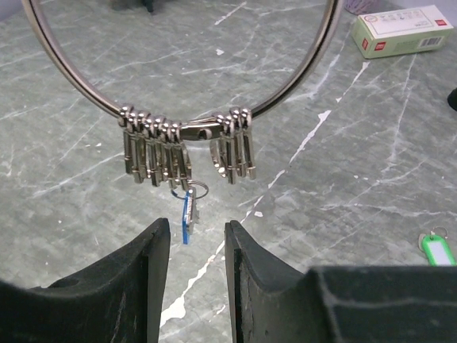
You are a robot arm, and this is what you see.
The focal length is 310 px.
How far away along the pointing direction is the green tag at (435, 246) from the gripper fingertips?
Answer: Approximately 2.7 inches.
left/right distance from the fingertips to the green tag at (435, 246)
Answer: My estimate is 8.9 inches to the right.
